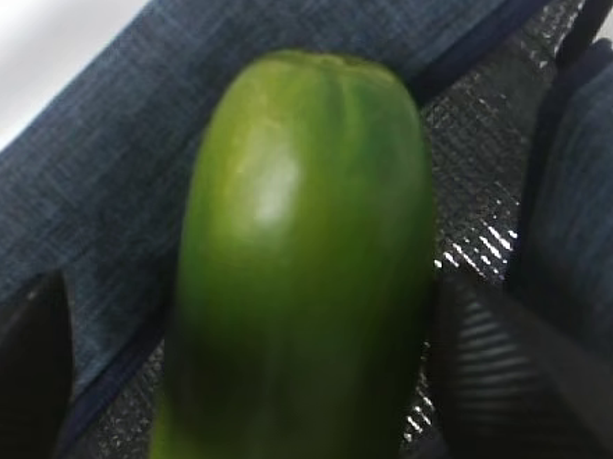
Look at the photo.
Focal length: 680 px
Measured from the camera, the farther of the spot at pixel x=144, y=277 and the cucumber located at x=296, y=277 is the spot at pixel x=144, y=277.
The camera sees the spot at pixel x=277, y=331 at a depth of 112 mm.
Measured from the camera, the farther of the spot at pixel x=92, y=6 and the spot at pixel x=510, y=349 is the spot at pixel x=92, y=6.
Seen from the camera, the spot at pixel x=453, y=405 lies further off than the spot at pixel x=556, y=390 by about 31 mm.
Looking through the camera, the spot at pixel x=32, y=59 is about 392 mm away.
